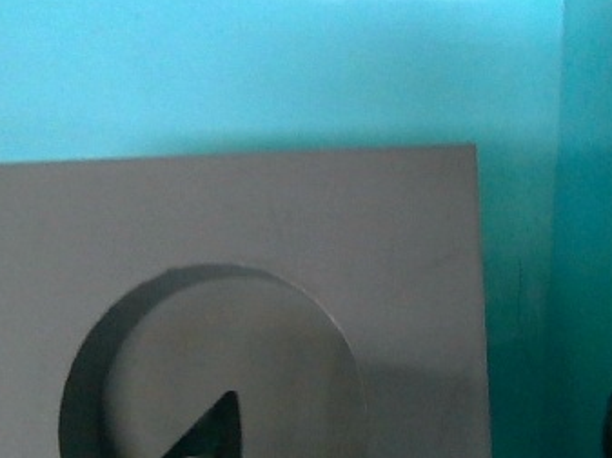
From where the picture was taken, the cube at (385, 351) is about 12 centimetres away.
